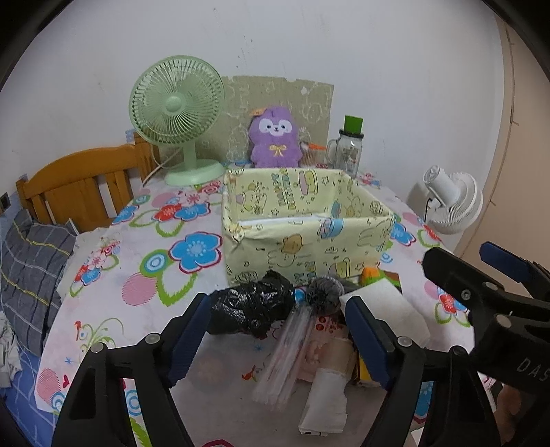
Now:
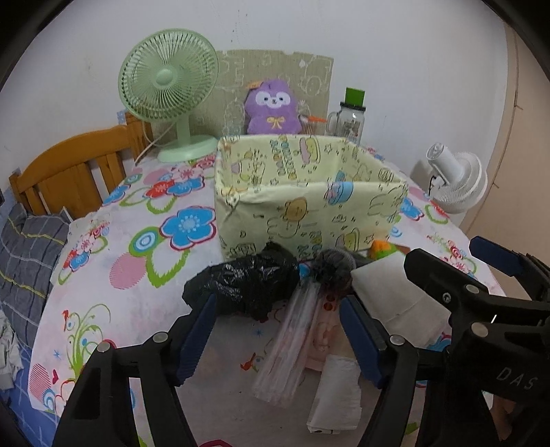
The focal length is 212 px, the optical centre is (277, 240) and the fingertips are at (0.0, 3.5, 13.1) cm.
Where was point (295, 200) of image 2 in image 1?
[292, 236]
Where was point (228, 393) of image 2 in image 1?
[231, 399]
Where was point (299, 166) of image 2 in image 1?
[298, 197]
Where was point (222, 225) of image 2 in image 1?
[228, 256]
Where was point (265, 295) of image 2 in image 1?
[264, 316]
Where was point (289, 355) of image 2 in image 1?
[284, 367]
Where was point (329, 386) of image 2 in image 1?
[318, 395]
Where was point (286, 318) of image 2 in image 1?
[282, 336]
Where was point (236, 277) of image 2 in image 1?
[240, 301]
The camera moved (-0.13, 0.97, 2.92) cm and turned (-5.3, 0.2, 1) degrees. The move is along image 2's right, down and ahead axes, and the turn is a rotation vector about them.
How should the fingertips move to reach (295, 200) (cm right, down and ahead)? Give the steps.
Same point in image 1: (292, 236)
Lens distortion: small
With the camera's turn undone = (292, 236) rotated by (5.3, -0.2, -1) degrees = (291, 216)
Disparity in y = 216 − 200 = 16 px
Pixels from centre = 216 − 240 = -24 px
Depth = (focal length × move down − pixels from centre × move ahead) ÷ disparity = (212 × 0.97 − (-24) × 2.92) ÷ 16 = (205.64 − (-70.08)) ÷ 16 = 275.72 ÷ 16 = 17.2 cm
Right of the camera = (x − centre x) × depth ÷ focal length = (295 − 277) × 17.2 ÷ 212 = 1.5 cm
Down from the camera = (y − centre y) × depth ÷ focal length = (200 − 240) × 17.2 ÷ 212 = -3.2 cm
Offset = (right, down, depth) − fingertips = (1.5, -3.2, 17.2) − (0.0, 3.5, 13.1) = (1.5, -6.7, 4.1) cm
Between the fingers? no
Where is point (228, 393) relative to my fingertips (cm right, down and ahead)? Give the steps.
Same point in image 1: (231, 399)
Lens distortion: too large to triangulate
Depth ≈ 13.1 cm
Right of the camera ≈ -3.8 cm
Down from the camera ≈ 12.0 cm
Offset = (right, down, depth) − fingertips = (-3.8, 12.0, 13.1) − (0.0, 3.5, 13.1) = (-3.8, 8.5, 0.0) cm
Between the fingers? no
